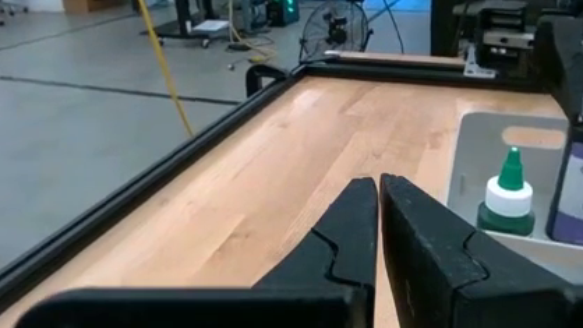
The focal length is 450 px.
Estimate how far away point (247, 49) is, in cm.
390.4
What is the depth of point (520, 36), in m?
0.337
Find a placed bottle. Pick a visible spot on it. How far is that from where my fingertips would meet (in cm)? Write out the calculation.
Where the fingertips would meet: at (374, 186), depth ≈ 11.0 cm
Placed bottle: at (504, 210), depth ≈ 27.9 cm
Forward = object depth - fingertip depth = 27.9 - 11.0 = 16.9 cm
Right of the fingertips ≈ 9.6 cm
Down from the fingertips ≈ 4.4 cm
Straight-line distance = √(forward² + right² + down²) = √(16.9² + 9.6² + 4.4²) = 19.9 cm
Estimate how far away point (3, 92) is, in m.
3.199
